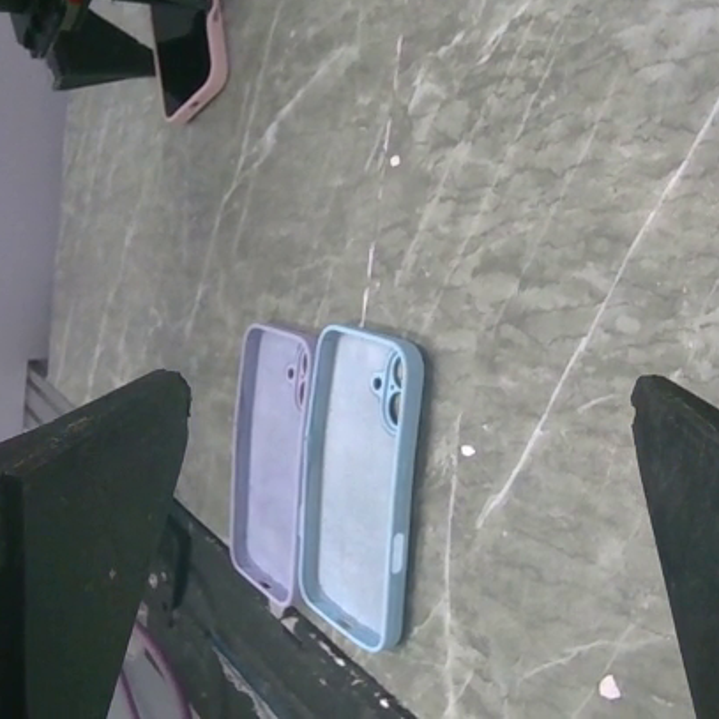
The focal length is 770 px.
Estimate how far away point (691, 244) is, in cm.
26.0
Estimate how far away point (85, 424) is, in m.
0.111
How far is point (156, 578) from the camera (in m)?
0.557
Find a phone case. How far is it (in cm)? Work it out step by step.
Position in the image: (368, 364)
Edge pixels: (345, 634), (372, 333)
Size in pixels = √((372 − 345)² + (634 − 333)²) = 302 px
True size ≈ 15.4 cm
Depth = focal length × true size ÷ size in pixels = 770 × 15.4 ÷ 302 = 39.3 cm
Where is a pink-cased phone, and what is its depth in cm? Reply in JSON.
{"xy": [186, 30], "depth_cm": 52.5}
